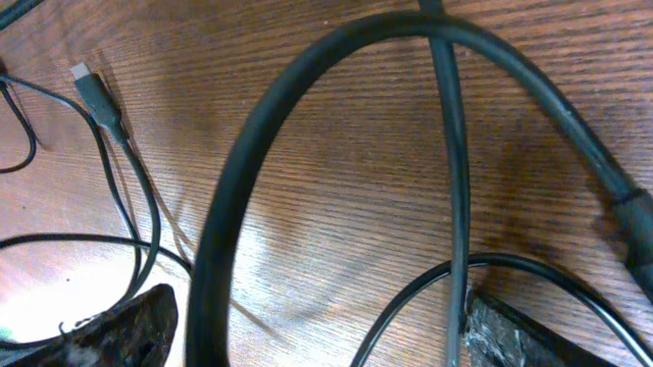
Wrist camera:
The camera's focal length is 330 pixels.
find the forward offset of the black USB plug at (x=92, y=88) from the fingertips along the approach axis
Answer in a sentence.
Ignoring sideways offset, the black USB plug at (x=92, y=88) is ahead of the fingertips along the approach axis by 96 mm.
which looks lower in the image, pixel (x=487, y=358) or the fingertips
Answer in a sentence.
In the image, pixel (x=487, y=358) appears lower than the fingertips.
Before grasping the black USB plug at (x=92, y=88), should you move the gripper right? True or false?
False
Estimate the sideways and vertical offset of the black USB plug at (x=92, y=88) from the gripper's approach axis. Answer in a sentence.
The sideways and vertical offset from the gripper's axis to the black USB plug at (x=92, y=88) is 116 mm left and 46 mm up.
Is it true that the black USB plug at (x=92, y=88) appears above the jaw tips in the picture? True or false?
True.
